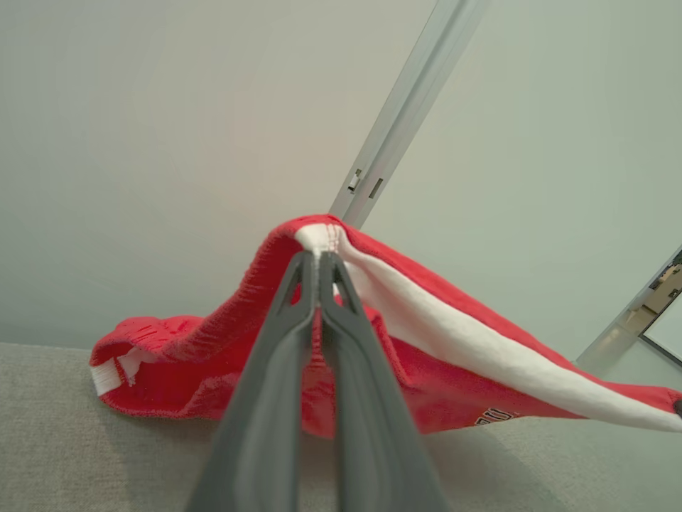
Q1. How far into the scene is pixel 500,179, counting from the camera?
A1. 639 mm

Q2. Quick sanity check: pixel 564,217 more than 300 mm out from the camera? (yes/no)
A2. yes

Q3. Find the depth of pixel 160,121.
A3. 371 mm

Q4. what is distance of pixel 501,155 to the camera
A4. 611 mm

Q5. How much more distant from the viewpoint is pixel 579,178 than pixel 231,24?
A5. 369 mm

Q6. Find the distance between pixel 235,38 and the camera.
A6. 362 mm

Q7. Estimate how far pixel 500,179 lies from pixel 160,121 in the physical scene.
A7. 556 mm

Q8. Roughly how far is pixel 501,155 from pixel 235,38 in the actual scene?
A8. 464 mm

